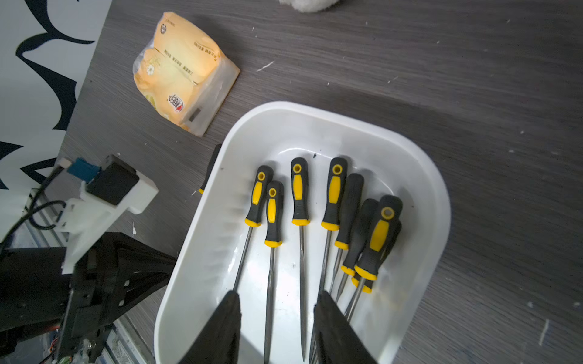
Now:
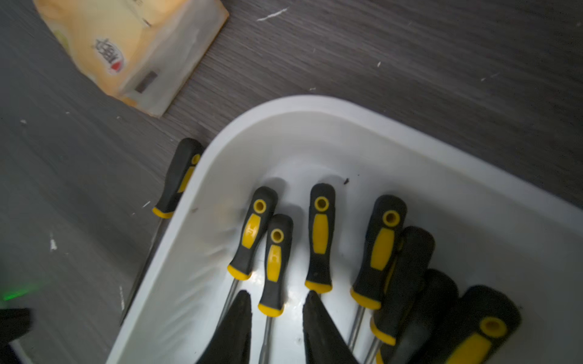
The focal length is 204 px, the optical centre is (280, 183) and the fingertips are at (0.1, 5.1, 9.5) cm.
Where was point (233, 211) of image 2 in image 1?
[245, 180]
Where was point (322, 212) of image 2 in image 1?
[298, 173]
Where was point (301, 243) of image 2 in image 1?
[290, 199]
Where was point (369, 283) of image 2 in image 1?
[330, 213]
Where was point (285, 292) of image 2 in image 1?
[283, 233]
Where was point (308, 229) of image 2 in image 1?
[291, 186]
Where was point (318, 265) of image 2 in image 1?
[298, 208]
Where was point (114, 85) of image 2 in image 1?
[178, 118]
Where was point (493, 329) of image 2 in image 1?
[388, 214]
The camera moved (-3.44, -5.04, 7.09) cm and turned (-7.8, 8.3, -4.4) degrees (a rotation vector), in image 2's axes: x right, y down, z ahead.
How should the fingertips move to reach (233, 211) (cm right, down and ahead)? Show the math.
In image 1: (245, 180)
Lens distortion: small
Without the rotation = (245, 180) rotated by (7.8, -8.3, 4.4) degrees = (214, 147)
Parallax in y = 147 - 211 = -64 px
Pixels from centre = 147 - 183 = -36 px
Depth = (focal length · move down - pixels from centre · move ahead) / parallax = (204 · (-5.04) - (-36) · 7.09) / (-64) = (-1028.16 - (-255.24)) / (-64) = -772.92 / (-64) = 12.1 cm
Right of the camera = (x - centre x) · depth / focal length = (233 - 280) · 12.1 / 204 = -2.8 cm
Down from the camera = (y - centre y) · depth / focal length = (211 - 183) · 12.1 / 204 = 1.7 cm
From the fingertips = (right, down, depth) - fingertips = (-2.8, 1.7, 12.1) - (0.1, 5.1, 9.5) = (-2.9, -3.4, 2.6) cm
Between the fingers? no
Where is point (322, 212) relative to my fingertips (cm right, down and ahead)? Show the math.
In image 1: (298, 173)
Lens distortion: small
Without the rotation = (298, 173) rotated by (7.8, -8.3, 4.4) degrees = (270, 145)
Parallax in y = 145 - 212 = -67 px
Pixels from centre = 145 - 183 = -38 px
Depth = (focal length · move down - pixels from centre · move ahead) / parallax = (204 · (-5.04) - (-38) · 7.09) / (-67) = (-1028.16 - (-269.42)) / (-67) = -758.74 / (-67) = 11.3 cm
Right of the camera = (x - centre x) · depth / focal length = (322 - 280) · 11.3 / 204 = 2.3 cm
Down from the camera = (y - centre y) · depth / focal length = (212 - 183) · 11.3 / 204 = 1.6 cm
From the fingertips = (right, down, depth) - fingertips = (2.3, 1.6, 11.3) - (0.1, 5.1, 9.5) = (2.2, -3.5, 1.8) cm
Between the fingers? no
